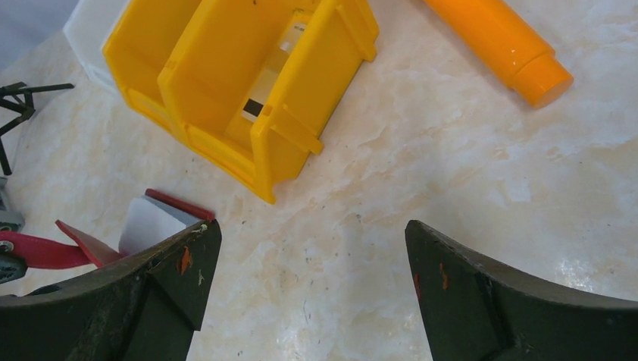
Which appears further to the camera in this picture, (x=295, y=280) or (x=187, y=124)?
(x=187, y=124)

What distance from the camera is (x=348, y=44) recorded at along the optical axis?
0.244 metres

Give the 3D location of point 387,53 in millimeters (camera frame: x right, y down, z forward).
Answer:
(56, -105, 270)

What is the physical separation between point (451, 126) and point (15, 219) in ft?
1.935

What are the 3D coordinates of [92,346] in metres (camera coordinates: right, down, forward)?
(-0.046, 0.034, 0.066)

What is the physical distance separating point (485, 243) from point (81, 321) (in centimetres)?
20.4

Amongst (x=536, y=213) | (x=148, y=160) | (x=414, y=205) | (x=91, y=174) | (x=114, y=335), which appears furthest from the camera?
(x=91, y=174)

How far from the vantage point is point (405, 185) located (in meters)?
0.234

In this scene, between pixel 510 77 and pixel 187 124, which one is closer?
pixel 510 77

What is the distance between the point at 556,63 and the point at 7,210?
0.690 meters

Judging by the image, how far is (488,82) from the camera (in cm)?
22.7

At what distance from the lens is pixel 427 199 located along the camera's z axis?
22.4 centimetres

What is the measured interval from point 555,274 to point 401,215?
93mm

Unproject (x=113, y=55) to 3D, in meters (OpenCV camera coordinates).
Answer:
(-0.209, -0.127, 0.330)

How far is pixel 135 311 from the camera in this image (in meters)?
0.081

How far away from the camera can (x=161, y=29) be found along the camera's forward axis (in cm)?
35.3

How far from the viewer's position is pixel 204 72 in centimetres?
27.9

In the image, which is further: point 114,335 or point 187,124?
point 187,124

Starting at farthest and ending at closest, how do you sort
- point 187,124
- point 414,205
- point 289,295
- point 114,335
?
point 187,124 > point 289,295 > point 414,205 > point 114,335

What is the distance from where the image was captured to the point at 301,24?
31.2 centimetres

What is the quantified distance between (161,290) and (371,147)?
0.623ft

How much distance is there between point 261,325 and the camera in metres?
0.256

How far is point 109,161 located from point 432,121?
392mm
